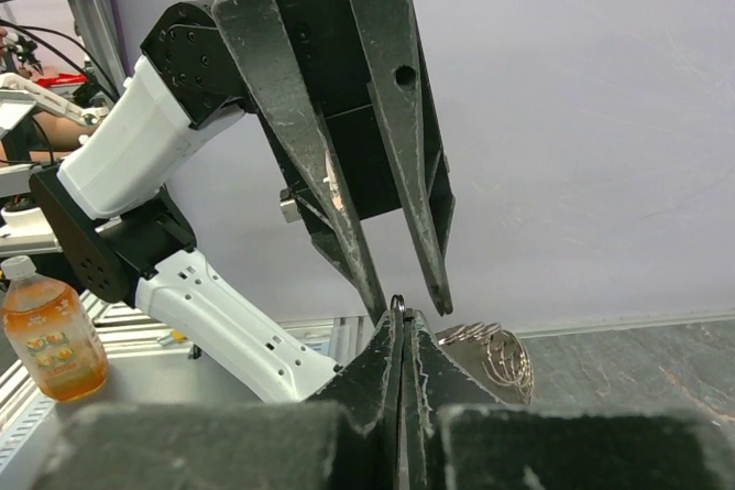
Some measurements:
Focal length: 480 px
Question: The orange bottle — how long is it?
Answer: 206 millimeters

